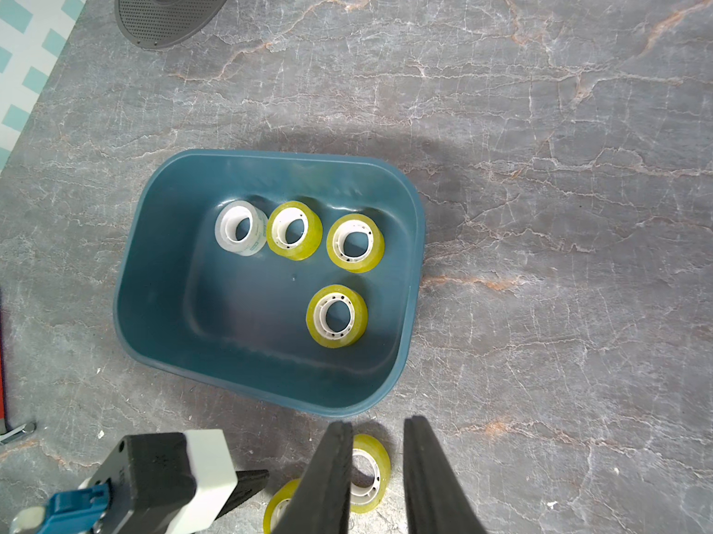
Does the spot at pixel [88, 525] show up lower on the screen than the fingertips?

Yep.

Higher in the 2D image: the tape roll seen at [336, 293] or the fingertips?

The tape roll seen at [336, 293] is higher in the 2D image.

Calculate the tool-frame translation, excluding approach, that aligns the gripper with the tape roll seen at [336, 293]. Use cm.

In the gripper frame, pointing the fingers straight at the tape roll seen at [336, 293] calls for a shift of 3.6cm to the left and 4.4cm down.

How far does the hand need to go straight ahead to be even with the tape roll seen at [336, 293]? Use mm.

Something like 160mm.

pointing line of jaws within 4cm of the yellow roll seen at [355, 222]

yep

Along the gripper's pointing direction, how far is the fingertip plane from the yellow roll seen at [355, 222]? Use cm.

19.3cm or so.

